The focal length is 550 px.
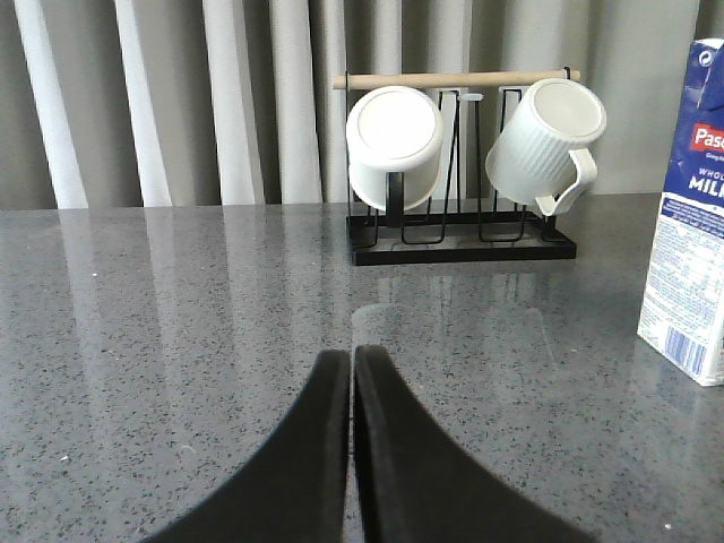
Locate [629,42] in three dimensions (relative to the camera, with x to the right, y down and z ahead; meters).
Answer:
(0.353, -0.270, 0.740)

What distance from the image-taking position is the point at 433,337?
407mm

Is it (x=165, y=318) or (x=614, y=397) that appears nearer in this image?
(x=614, y=397)

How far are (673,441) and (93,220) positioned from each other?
0.66 meters

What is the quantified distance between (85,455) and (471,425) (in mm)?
208

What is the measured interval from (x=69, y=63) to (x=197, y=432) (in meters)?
0.59

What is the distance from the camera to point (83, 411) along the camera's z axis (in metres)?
0.33

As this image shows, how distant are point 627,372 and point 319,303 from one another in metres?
0.23

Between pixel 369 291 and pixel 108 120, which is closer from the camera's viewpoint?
pixel 369 291

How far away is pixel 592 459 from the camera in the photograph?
288 mm

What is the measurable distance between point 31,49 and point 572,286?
27.06 inches

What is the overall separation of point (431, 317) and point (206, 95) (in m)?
0.49

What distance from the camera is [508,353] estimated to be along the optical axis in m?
0.39

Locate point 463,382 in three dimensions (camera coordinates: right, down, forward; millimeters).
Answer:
(64, 86, 352)

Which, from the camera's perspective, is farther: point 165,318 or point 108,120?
point 108,120

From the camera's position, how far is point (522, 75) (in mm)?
556

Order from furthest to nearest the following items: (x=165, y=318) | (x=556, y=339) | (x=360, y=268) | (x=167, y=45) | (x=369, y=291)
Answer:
(x=167, y=45) > (x=360, y=268) > (x=369, y=291) > (x=165, y=318) > (x=556, y=339)

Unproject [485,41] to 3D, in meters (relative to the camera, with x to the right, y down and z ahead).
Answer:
(0.164, -0.273, 0.743)

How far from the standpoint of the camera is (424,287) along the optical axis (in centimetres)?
49.3

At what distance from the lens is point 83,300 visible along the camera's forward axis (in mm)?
479

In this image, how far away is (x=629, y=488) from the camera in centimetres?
26.9

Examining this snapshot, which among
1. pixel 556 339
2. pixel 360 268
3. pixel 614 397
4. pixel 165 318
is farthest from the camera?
pixel 360 268

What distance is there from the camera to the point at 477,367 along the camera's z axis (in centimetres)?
37.0
